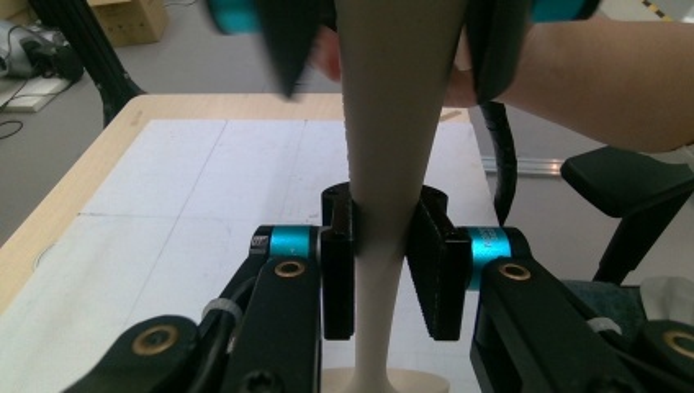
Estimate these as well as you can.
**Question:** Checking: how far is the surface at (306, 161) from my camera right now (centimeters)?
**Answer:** Maybe 48.4cm.

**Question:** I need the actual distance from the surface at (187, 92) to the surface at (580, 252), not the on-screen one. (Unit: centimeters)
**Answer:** Somewhere around 180.8cm.

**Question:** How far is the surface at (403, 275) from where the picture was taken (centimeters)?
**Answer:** It's 36.1cm away.

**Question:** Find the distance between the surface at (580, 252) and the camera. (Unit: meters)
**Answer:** 1.052m, roughly.

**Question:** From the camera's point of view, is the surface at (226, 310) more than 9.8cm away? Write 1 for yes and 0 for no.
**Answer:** 0

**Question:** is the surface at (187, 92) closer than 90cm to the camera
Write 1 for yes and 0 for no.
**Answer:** 0

